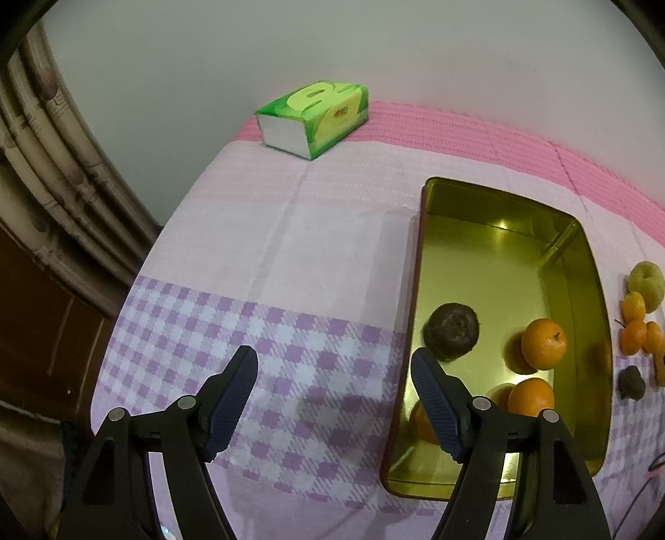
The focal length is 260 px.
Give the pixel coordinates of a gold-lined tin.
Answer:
[587,290]

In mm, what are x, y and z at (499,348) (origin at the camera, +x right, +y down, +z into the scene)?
(131, 61, 170)

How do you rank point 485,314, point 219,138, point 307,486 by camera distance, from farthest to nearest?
1. point 219,138
2. point 485,314
3. point 307,486

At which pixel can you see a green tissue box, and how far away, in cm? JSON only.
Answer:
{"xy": [315, 116], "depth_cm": 26.9}

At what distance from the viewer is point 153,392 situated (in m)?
0.177

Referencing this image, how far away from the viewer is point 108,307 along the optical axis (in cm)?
71.0

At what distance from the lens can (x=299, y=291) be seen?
215 mm

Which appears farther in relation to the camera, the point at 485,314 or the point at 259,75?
the point at 259,75

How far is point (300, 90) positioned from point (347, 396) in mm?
376

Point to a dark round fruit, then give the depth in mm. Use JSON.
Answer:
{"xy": [453, 331], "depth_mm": 161}

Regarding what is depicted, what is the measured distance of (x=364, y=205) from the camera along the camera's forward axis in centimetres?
25.8

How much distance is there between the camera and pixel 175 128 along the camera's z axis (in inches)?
19.67

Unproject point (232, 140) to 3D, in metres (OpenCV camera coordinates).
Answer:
(-0.163, -0.214, 0.371)

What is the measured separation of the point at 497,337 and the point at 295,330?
0.532ft

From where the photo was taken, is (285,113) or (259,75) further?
(259,75)

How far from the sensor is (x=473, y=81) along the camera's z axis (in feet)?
0.988

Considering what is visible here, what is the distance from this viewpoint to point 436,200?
0.224 m

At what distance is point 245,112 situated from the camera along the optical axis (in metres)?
0.451

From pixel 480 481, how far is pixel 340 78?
0.501m

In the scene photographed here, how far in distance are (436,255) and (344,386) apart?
0.135 meters
